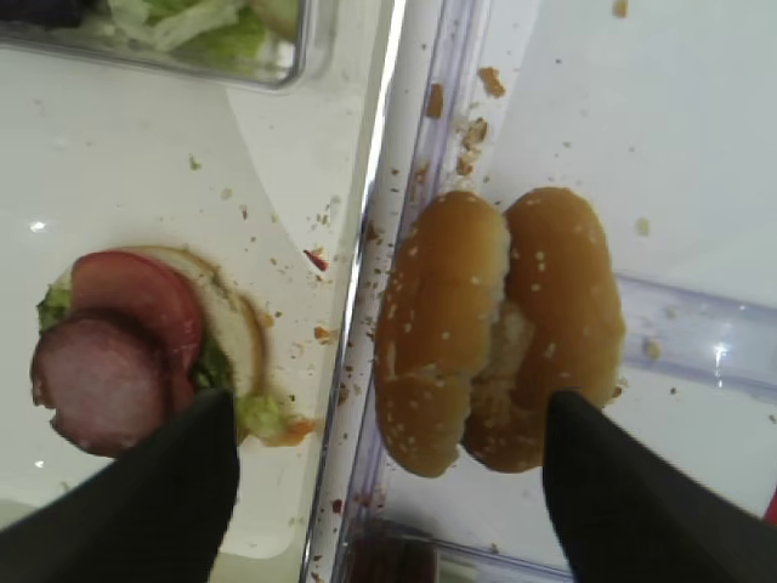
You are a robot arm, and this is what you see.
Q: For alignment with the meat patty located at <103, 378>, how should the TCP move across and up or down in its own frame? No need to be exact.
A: 10 cm to the left; 4 cm down
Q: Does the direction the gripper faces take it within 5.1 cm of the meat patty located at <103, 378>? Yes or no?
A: no
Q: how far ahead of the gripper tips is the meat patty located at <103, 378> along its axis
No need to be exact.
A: around 9 cm
